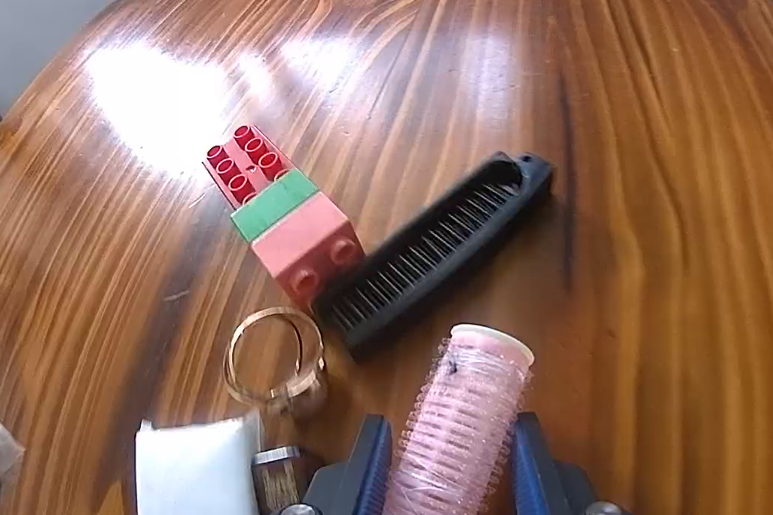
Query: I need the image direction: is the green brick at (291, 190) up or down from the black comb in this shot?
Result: up
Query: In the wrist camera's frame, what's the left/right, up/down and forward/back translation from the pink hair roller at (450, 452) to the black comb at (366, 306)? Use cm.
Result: left by 3, up by 3, forward by 5
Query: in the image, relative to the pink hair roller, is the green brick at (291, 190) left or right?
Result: left
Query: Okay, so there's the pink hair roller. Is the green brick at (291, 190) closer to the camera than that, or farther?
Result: farther
